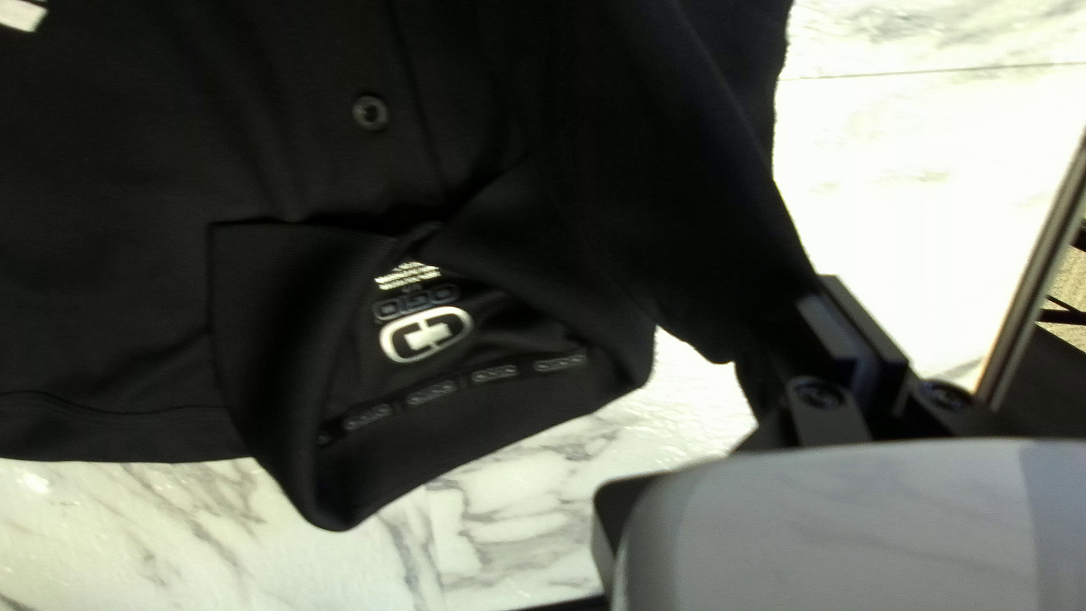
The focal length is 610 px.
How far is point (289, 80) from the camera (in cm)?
20.7
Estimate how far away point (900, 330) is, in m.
0.32
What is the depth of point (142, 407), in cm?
25.6
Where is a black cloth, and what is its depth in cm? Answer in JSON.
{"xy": [337, 296], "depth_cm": 23.4}
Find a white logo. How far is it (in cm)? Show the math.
Location: (416, 336)
Opposite edges: (382, 348), (471, 318)
Apparent size = √((471 − 382)² + (348 − 318)²) = 94 px
Physical size ≈ 4.0 cm
Distance = focal length × physical size ÷ apparent size = 610 × 4.0 ÷ 94 = 26.0 cm
